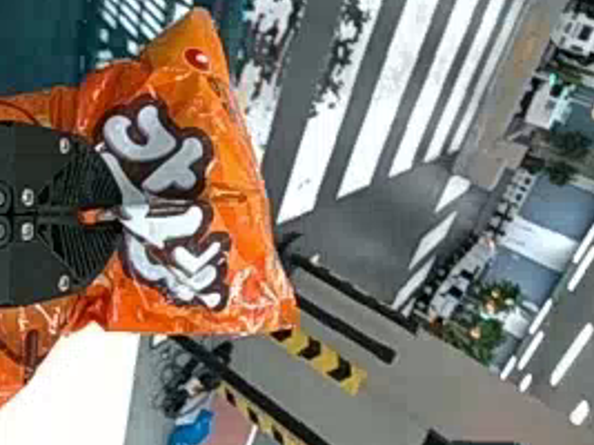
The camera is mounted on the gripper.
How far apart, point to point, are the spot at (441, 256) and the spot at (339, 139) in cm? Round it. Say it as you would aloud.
seven hundred forty-five centimetres

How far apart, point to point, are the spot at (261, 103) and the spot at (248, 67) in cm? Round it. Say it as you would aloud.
twenty-one centimetres

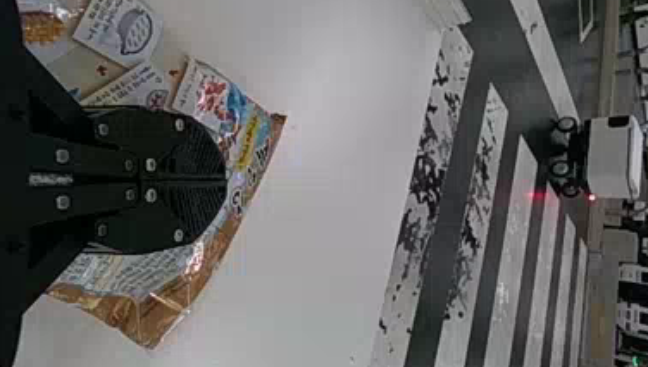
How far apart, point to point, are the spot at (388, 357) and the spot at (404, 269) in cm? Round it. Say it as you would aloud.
forty-one centimetres

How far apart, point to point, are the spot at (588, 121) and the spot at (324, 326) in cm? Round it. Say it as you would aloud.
four hundred thirty-five centimetres

